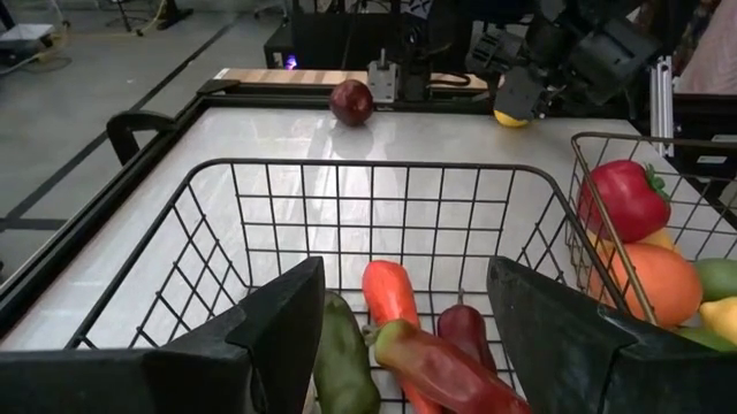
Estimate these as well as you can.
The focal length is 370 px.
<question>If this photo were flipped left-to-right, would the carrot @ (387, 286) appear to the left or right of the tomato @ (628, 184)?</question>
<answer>Right.</answer>
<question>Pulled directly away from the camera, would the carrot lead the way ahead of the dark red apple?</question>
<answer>No.</answer>
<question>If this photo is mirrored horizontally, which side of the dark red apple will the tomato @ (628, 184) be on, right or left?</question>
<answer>Left.</answer>
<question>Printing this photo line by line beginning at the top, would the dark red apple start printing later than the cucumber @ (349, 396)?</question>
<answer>No.</answer>
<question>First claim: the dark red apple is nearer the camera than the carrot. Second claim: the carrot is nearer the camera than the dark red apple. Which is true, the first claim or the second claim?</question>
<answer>The second claim.</answer>
